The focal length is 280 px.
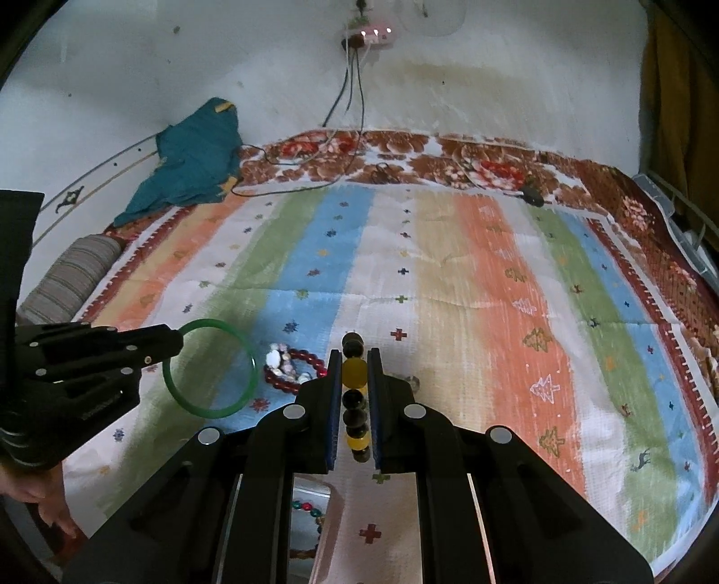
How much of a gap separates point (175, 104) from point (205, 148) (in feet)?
1.515

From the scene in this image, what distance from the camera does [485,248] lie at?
45.7 cm

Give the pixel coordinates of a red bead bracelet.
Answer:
(309, 360)

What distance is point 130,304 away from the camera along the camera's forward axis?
400 millimetres

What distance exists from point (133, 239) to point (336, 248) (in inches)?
24.28

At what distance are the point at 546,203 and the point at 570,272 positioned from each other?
306 mm

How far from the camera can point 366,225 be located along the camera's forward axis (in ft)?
1.736

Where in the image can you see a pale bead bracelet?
[278,362]

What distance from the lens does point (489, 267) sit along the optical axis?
0.416m

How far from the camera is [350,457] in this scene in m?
0.231

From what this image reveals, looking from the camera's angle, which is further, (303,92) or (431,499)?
(303,92)

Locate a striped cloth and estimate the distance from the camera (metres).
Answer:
[449,288], 0.388 metres

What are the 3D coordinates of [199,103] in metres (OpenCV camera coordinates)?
(-0.684, -0.817, 0.827)

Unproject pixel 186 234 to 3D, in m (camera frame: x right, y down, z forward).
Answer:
(-0.422, -0.146, 0.570)

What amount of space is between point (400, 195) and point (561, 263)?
0.396 meters

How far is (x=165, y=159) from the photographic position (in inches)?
30.32

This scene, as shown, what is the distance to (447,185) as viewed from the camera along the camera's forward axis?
2.176ft

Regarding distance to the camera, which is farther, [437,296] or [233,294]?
[233,294]

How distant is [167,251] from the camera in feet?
1.704
